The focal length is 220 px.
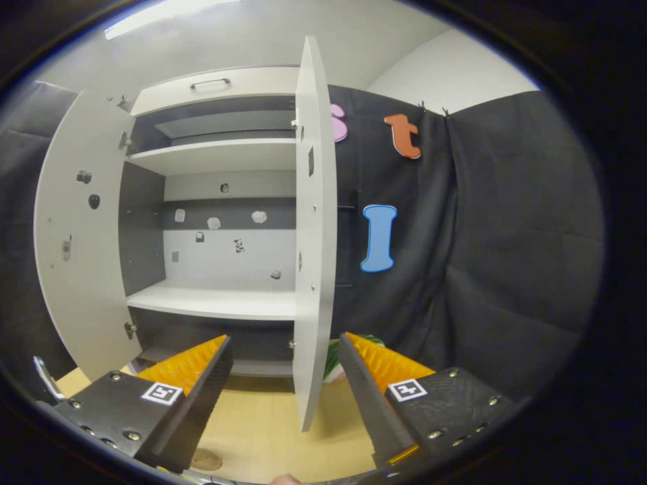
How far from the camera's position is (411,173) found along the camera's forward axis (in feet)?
2.996

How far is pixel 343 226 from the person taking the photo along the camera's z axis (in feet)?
2.862

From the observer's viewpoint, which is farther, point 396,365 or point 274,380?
point 274,380

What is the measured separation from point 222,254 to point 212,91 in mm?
598

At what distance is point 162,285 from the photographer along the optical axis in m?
0.559

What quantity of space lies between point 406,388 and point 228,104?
2.304 ft

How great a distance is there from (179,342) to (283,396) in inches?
16.09

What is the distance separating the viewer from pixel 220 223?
0.665 meters

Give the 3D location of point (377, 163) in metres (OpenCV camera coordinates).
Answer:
(0.250, -0.388, 0.872)

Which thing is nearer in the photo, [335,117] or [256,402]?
[256,402]

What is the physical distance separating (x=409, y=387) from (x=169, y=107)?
2.452ft

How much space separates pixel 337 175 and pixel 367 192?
0.152m

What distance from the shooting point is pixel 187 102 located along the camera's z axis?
1.254ft

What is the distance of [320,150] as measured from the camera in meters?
0.202

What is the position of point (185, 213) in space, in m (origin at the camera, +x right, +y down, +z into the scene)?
(-0.472, -0.118, 0.632)

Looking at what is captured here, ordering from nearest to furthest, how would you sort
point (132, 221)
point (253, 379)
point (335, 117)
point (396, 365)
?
point (396, 365)
point (132, 221)
point (253, 379)
point (335, 117)

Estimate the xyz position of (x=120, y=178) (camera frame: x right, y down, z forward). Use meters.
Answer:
(-0.504, -0.199, 0.342)

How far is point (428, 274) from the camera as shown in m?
0.994

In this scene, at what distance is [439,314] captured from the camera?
1028 mm

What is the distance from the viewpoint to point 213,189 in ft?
2.122

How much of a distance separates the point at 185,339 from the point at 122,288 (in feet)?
1.078

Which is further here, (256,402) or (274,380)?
(274,380)

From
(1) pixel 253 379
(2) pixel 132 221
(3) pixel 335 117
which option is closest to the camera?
(2) pixel 132 221
